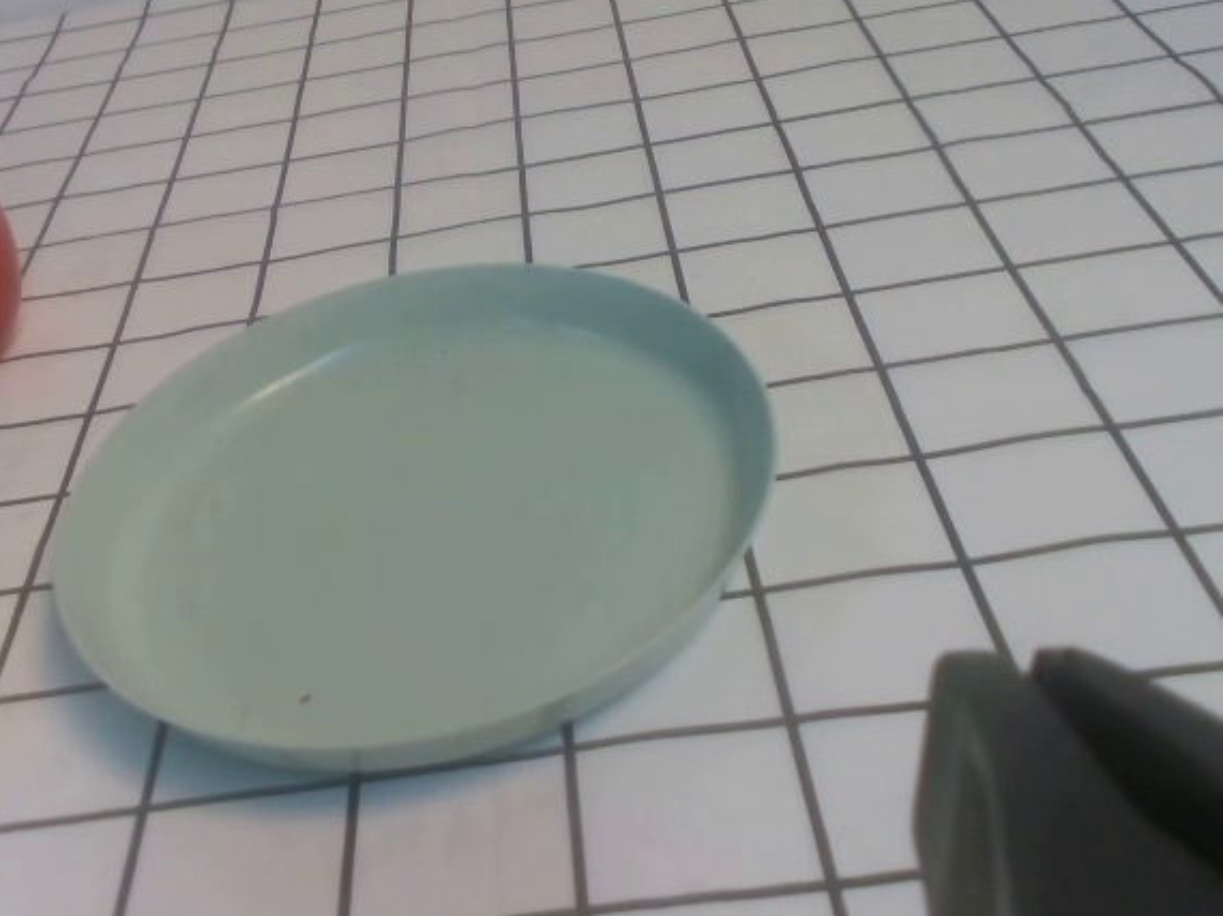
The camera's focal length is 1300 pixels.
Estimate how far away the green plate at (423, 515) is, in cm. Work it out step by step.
True size ~ 19.6 cm
Edges: (61, 609), (771, 431)
Size in pixels = sqrt((771 - 61)**2 + (609 - 431)**2) = 732 px
Distance = focal length * true size / size in pixels = 1300 * 19.6 / 732 = 34.8 cm
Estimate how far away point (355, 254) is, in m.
0.49
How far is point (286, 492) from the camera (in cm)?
38.7
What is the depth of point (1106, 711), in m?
0.10
